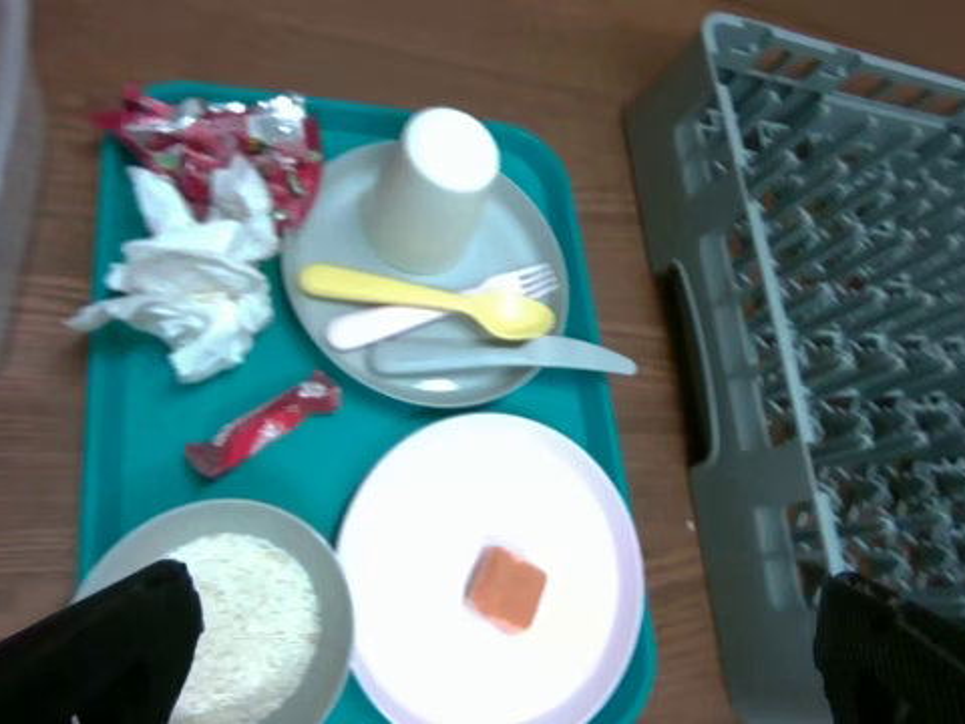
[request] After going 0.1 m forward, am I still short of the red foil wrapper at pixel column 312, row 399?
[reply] Yes
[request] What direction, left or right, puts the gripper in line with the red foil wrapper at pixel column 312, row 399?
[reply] Left, that's it.
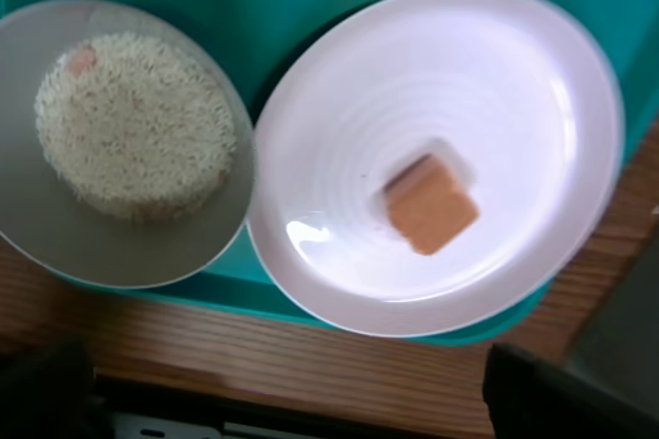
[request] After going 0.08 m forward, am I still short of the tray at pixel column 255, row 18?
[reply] Yes
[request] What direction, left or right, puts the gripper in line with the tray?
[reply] Left, that's it.
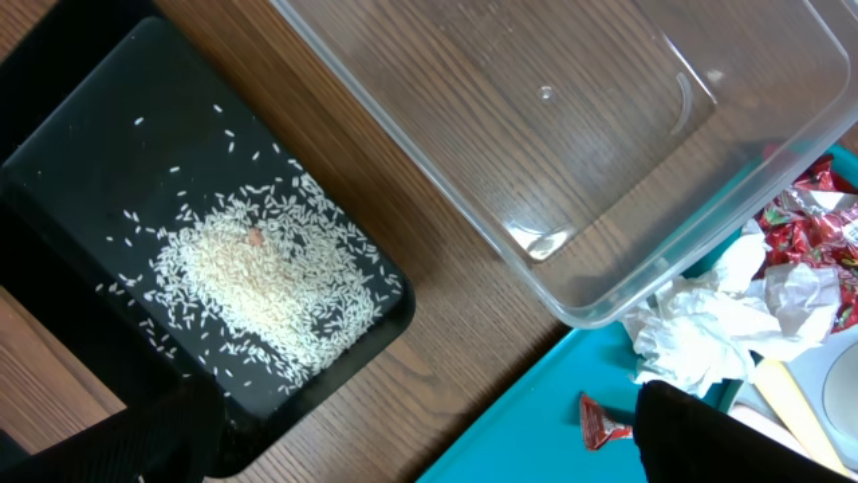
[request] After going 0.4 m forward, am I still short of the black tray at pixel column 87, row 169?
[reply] No
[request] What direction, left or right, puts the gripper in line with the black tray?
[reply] Left, that's it.
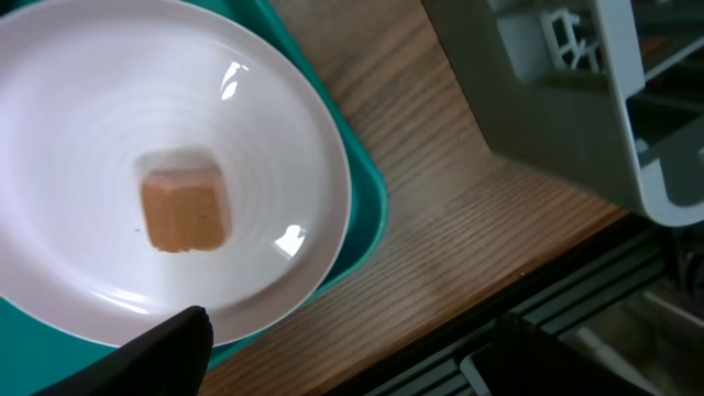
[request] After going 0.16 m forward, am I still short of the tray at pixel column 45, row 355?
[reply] No
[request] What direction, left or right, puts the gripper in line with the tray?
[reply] Left, that's it.
